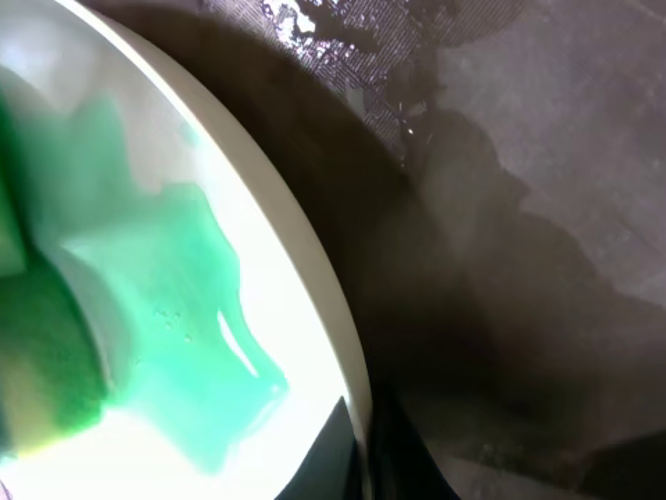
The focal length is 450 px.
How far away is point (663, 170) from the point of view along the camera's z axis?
0.057 m

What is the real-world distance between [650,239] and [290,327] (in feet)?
0.223

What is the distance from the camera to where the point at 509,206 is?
69 millimetres

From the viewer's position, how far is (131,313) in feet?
0.407

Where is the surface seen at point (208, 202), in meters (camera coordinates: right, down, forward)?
(-0.026, -0.010, 0.099)

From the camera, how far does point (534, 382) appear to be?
76 mm

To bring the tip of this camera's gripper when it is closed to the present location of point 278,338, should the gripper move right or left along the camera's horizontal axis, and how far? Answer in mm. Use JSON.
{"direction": "left", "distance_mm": 19}

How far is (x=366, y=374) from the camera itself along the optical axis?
0.089m

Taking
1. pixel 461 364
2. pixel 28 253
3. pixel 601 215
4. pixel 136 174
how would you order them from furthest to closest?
1. pixel 28 253
2. pixel 136 174
3. pixel 461 364
4. pixel 601 215

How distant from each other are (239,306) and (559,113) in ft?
0.246

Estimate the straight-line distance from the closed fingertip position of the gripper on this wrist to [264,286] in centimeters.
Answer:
3.5

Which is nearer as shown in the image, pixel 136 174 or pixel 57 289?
pixel 136 174

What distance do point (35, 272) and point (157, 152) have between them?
0.061 meters

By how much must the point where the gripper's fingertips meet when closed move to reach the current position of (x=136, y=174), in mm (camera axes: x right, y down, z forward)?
(-53, -52, 13)

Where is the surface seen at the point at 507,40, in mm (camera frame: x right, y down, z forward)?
(25, -30, 62)

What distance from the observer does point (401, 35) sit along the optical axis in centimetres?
7.0

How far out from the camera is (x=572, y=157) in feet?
0.204

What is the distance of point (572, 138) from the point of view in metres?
0.061

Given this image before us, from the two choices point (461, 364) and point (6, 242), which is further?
point (6, 242)

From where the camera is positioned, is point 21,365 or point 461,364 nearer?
point 461,364

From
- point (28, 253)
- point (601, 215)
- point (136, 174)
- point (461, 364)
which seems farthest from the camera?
point (28, 253)

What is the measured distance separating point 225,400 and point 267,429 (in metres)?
0.013

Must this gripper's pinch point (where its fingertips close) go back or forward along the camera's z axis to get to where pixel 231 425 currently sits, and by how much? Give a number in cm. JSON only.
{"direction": "forward", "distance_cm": 2.3}

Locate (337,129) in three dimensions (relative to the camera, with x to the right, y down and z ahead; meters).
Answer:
(0.001, -0.021, 0.081)

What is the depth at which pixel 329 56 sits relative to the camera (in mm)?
77

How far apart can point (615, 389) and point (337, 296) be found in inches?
2.01

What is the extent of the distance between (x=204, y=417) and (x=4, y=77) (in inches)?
3.96
